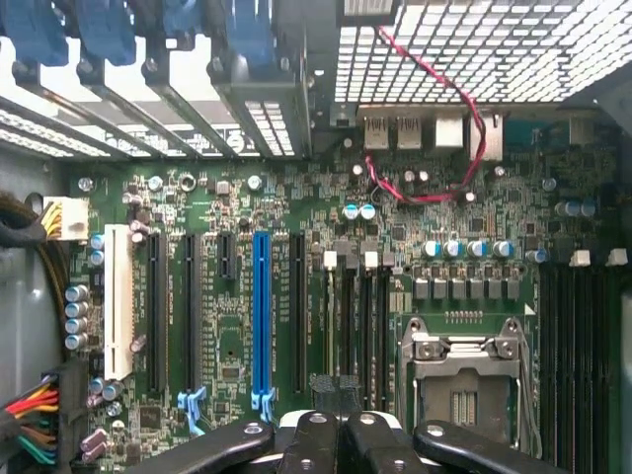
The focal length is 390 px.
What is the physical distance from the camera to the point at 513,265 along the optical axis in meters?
0.23

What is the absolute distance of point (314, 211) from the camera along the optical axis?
0.749ft

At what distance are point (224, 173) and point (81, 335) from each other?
0.416 feet

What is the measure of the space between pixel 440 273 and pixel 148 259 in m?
0.17

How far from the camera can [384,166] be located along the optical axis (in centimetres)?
22.6

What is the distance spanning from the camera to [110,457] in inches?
9.00

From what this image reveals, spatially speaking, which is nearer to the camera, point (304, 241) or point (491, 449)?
point (491, 449)

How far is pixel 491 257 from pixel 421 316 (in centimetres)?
5.4

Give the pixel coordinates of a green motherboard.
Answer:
(326, 295)

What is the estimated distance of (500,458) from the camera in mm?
80

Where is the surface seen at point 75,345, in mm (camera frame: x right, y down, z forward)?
(-137, 59, 221)

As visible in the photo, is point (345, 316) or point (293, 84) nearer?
point (293, 84)

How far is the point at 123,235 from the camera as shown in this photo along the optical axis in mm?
219

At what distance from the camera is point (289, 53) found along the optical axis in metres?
0.12

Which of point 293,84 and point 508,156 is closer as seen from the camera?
point 293,84

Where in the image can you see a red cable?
(481, 126)

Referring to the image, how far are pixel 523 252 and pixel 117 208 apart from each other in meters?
0.24

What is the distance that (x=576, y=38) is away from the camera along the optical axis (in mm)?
129

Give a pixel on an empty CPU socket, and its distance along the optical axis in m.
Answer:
(464, 381), 0.223 m

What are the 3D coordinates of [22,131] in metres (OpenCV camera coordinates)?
(-0.129, -0.048, 0.169)
